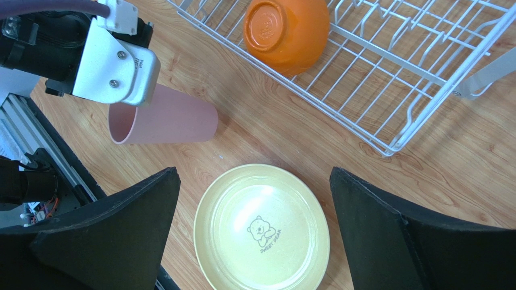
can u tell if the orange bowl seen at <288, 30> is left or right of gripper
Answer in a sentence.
To line up with the orange bowl seen at <288, 30>, the gripper must shift right.
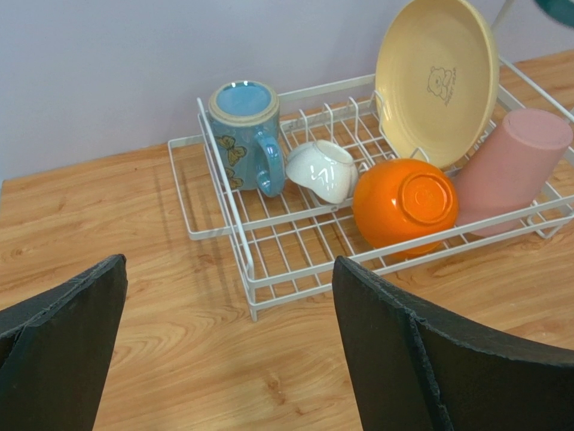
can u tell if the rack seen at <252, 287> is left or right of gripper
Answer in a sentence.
To line up with the rack seen at <252, 287>, the gripper must shift right.
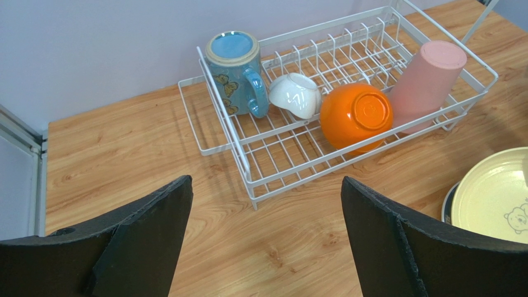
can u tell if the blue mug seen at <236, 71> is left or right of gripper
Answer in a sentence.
To line up with the blue mug seen at <236, 71>, the gripper must shift left.
